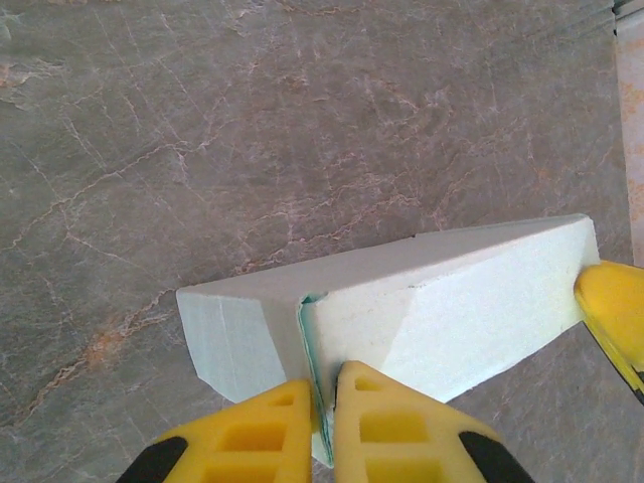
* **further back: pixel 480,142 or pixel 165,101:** pixel 480,142
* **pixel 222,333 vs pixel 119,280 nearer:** pixel 222,333
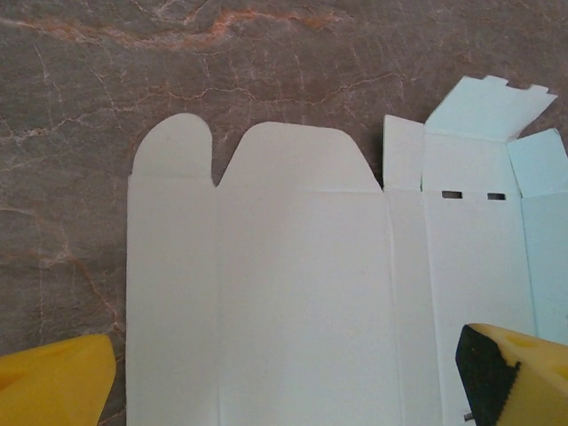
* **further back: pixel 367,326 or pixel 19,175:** pixel 367,326
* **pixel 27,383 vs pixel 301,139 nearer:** pixel 27,383
